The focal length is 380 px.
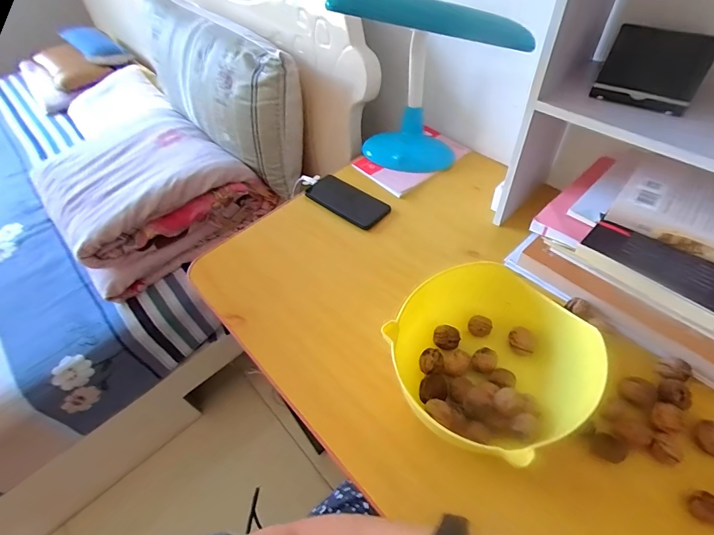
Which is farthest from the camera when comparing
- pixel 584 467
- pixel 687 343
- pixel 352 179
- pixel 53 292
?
pixel 53 292

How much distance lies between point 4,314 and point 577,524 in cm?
120.2

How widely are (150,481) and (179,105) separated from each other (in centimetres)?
112.0

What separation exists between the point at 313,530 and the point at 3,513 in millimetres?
1005

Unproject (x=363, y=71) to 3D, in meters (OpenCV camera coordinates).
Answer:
(0.013, -0.389, 0.758)

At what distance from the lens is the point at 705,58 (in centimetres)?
41.2

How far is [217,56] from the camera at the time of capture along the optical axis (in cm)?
87.5

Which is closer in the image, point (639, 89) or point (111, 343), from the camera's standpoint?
point (639, 89)

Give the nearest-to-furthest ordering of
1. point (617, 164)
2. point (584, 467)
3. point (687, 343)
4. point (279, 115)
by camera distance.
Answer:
point (584, 467)
point (687, 343)
point (617, 164)
point (279, 115)

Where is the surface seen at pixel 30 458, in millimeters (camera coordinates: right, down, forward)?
(-725, 424, 845)

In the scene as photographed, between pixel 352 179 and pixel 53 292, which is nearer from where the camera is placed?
pixel 352 179

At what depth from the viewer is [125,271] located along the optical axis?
851 mm

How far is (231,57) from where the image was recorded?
84.1cm

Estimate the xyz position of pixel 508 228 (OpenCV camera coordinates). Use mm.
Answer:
(283, -72, 713)

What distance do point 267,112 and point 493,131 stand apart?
1.587 feet

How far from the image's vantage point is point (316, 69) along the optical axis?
85.2 centimetres

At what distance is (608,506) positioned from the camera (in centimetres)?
41.3

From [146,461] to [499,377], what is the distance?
3.637 ft

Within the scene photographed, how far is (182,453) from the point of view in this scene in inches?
46.72

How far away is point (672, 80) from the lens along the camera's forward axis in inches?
17.00

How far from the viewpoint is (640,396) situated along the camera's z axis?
441 millimetres

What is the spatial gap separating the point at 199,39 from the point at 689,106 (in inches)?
37.00

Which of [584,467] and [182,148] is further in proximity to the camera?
[182,148]
